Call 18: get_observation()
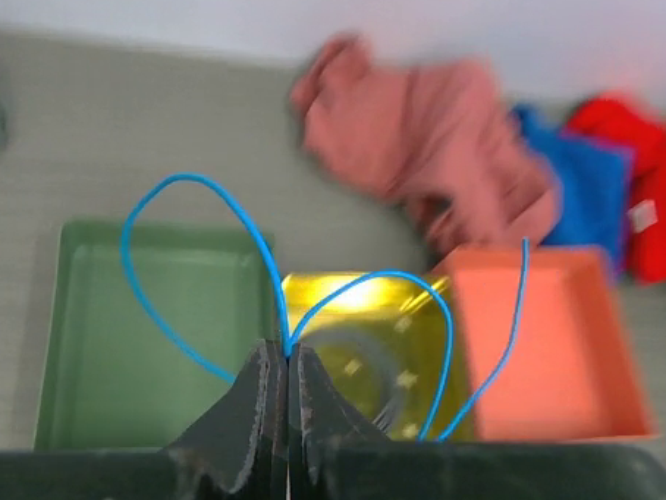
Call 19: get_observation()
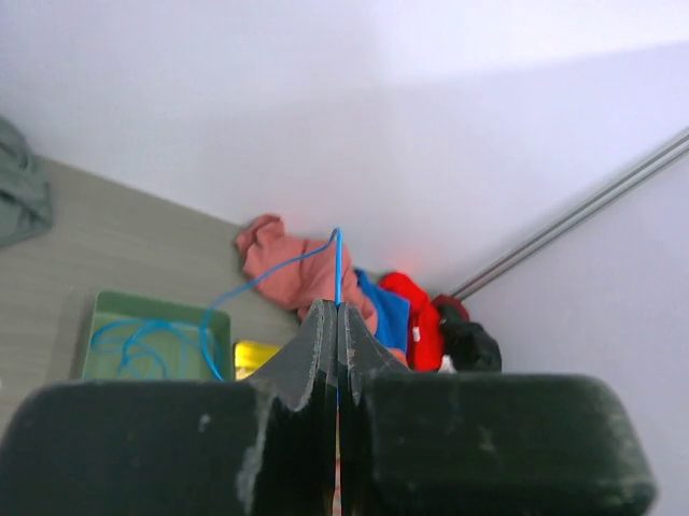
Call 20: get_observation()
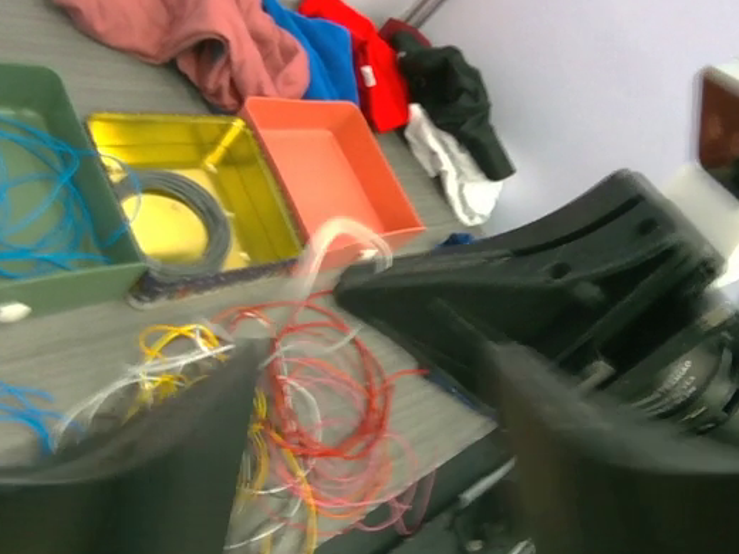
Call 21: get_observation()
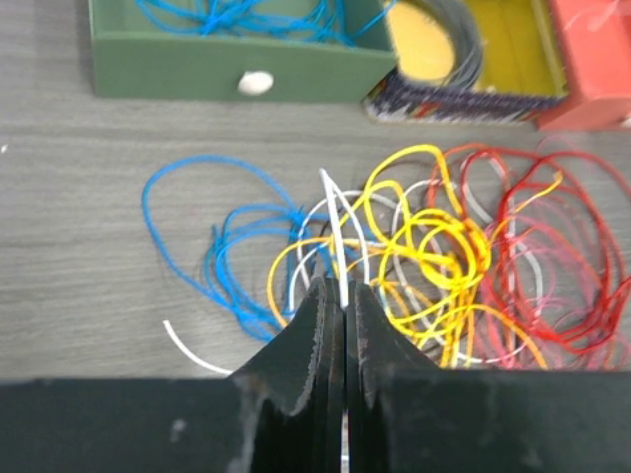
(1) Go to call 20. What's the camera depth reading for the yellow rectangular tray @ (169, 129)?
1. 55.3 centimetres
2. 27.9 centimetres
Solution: 1
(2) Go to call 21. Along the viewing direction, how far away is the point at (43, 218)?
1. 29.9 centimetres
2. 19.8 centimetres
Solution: 1
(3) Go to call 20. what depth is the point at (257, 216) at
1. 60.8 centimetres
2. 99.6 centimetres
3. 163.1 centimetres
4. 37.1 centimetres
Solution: 1
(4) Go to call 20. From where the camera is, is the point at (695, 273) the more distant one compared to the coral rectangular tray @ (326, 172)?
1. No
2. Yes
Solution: 1
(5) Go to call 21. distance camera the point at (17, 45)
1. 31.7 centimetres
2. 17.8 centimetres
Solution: 1
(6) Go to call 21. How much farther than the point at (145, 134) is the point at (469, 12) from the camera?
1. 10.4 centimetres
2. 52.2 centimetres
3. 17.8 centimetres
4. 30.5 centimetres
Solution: 1
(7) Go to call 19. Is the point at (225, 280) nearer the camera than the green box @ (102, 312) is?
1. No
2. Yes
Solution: 1
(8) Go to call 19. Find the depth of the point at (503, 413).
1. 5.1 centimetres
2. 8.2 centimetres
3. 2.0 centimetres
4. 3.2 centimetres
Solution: 4
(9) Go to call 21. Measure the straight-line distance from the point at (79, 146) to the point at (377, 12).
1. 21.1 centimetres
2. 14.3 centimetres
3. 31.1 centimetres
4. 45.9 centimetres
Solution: 1
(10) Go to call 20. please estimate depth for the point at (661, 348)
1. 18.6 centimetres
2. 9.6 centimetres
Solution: 1
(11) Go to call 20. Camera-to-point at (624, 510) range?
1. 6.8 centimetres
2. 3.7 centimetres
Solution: 1
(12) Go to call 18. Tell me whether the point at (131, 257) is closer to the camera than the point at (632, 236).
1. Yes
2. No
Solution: 1
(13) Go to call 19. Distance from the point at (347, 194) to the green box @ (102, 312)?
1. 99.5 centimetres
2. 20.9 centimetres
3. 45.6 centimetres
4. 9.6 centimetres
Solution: 3
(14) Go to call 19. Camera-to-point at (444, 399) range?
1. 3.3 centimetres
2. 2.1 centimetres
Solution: 1
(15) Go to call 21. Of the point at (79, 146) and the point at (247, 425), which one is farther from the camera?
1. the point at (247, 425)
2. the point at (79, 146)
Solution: 2
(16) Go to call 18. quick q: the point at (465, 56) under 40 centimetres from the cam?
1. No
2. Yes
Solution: 1
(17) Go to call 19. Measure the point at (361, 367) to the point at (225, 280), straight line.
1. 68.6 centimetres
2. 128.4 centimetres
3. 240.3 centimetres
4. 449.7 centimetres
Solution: 1
